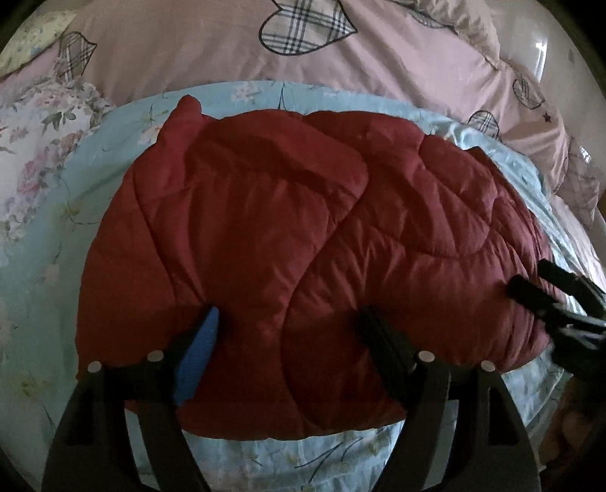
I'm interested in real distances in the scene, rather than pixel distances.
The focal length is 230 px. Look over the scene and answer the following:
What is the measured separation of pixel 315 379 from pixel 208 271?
0.248 feet

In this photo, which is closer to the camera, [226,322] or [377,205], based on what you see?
[226,322]

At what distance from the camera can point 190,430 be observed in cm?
8.4

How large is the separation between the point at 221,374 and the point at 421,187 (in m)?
0.177

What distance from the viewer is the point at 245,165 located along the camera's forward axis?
158mm

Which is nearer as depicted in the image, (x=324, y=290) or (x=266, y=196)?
(x=324, y=290)

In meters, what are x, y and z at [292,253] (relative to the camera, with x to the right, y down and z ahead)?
(0.000, 0.003, 0.119)

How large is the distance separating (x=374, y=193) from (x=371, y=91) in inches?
17.06

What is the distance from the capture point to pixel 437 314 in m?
0.105

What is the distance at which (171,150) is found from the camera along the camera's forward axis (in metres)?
0.162

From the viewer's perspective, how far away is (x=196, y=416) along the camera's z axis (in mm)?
85

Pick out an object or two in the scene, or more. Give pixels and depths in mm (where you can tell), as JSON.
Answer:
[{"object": "dark red quilted jacket", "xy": [303, 242], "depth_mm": 123}, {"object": "floral pillow", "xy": [34, 151]}, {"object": "pale blue floral sheet", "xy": [95, 182]}]

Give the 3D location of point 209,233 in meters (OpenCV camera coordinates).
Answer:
(-0.047, -0.008, 0.127)

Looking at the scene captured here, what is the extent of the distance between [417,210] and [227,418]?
0.538ft

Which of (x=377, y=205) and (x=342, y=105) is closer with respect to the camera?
(x=377, y=205)

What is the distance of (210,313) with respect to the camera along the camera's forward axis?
9.8 centimetres

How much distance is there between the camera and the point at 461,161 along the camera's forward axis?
187mm

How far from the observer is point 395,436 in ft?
0.442
